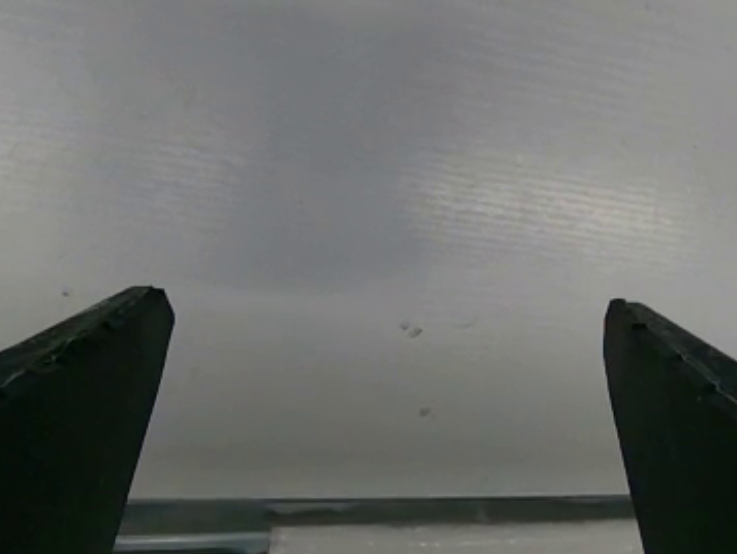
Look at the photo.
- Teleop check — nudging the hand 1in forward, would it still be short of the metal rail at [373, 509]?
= Yes.
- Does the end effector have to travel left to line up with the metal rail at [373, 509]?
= Yes.
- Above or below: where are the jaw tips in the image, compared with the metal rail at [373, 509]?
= Above.
